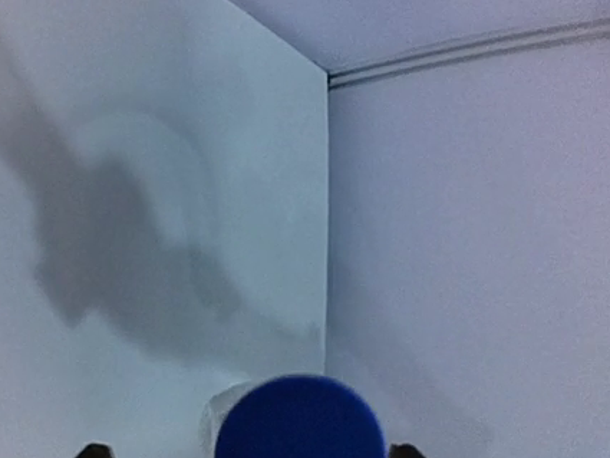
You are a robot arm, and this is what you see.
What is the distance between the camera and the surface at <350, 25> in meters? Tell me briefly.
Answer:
Somewhere near 0.708 m.
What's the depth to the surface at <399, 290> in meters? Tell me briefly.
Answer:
Looks like 0.772 m.
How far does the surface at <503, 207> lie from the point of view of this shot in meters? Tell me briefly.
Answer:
Roughly 0.708 m from the viewpoint.
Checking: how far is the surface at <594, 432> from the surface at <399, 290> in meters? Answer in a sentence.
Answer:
I'd say 0.382 m.
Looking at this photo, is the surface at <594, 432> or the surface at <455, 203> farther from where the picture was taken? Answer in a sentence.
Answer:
I think the surface at <455, 203>.
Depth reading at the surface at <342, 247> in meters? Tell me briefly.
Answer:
Looks like 0.835 m.
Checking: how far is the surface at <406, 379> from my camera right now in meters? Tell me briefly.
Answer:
Approximately 0.742 m.
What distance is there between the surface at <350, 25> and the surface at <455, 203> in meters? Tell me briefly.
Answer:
About 0.320 m, straight-line.
